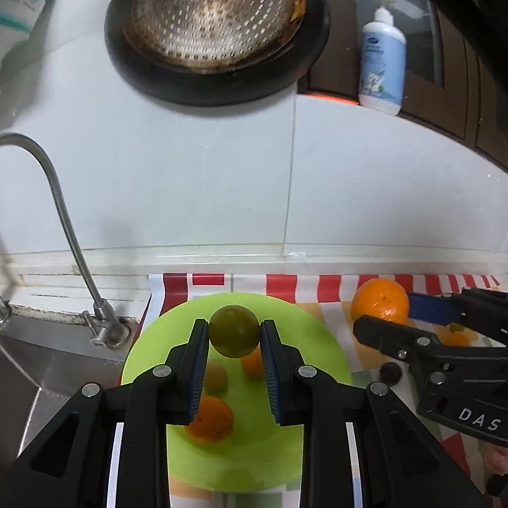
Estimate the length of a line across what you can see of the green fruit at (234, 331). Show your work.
Real size ≈ 2.7 cm
Endpoints: (234, 304), (234, 357)
Apparent size = 357 − 304 = 53 px
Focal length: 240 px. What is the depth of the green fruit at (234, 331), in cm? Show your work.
Depth = focal length × real size ÷ apparent size = 240 × 2.7 ÷ 53 = 12.2 cm
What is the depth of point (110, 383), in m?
0.227
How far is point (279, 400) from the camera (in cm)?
6.8
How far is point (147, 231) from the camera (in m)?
0.296
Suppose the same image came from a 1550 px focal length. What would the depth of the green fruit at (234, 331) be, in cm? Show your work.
Depth = focal length × real size ÷ apparent size = 1550 × 2.7 ÷ 53 = 79.0 cm
